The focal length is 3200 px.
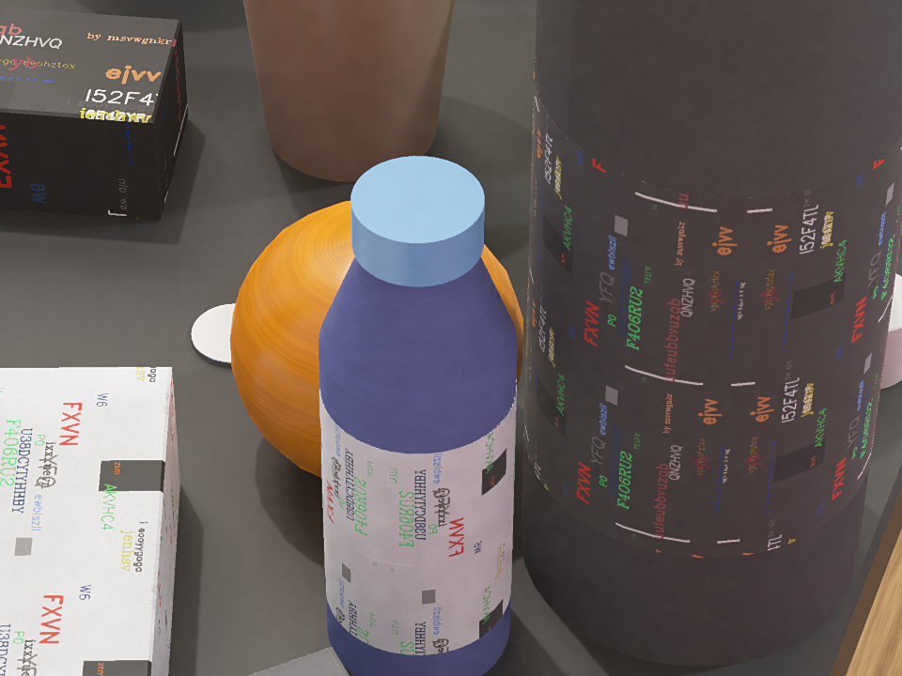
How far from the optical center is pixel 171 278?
2.983 ft

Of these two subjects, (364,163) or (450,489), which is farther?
(364,163)

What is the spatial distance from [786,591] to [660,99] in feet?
0.532

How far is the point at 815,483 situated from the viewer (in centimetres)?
77.0

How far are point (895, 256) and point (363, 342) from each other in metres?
0.128

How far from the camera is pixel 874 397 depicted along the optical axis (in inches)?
30.55

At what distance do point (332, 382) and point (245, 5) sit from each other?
0.209 m

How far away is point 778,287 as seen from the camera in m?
0.718

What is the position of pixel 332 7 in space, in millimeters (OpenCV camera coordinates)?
(-33, -92, 888)

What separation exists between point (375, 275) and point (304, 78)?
0.206 meters

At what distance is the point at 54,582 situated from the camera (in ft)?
2.508

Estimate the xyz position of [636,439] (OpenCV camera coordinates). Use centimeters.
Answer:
(4.4, 2.4, 75.5)

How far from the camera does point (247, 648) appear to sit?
0.808 m

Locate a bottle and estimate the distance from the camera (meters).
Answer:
(417,431), 0.734 meters

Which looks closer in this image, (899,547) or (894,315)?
(894,315)

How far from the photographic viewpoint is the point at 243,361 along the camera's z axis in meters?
0.821

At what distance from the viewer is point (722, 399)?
29.13 inches

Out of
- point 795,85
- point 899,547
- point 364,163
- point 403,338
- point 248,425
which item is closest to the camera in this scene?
point 795,85
